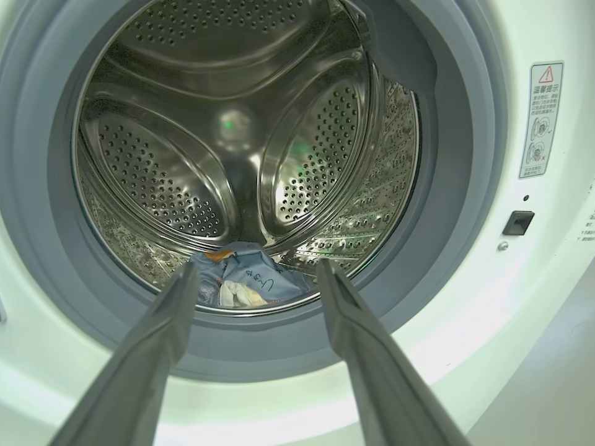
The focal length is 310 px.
Q: Based on this photo, what's the distance between the grey-blue gasket @ (446, 217) and the spot at (522, 252)? I need it in metres. Return JSON.
A: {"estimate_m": 0.084}
Q: Judging from the image, how far is the steel drum @ (242, 124) from the spot at (367, 132)? I need it in metres. Return JSON.
A: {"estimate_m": 0.214}
Q: What's the distance to the grey-blue gasket @ (446, 217) from the camera position? I need it in metres. Return JSON.
A: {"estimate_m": 0.243}
Q: Camera-to-spot at (367, 132) range? I need it in metres. Return JSON.
A: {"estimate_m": 0.521}
Q: Is the steel drum @ (242, 124) nearer to the point the photo was taken from than the spot at (522, 252)? Return JSON.
A: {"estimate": false}
Q: which one closer to camera, the spot at (201, 131) or the spot at (509, 94)? Return JSON.
A: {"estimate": "spot at (509, 94)"}
Q: Estimate the real-world distance between the spot at (459, 377) and the spot at (509, 94). I need it in metres. Return JSON.
A: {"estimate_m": 0.268}
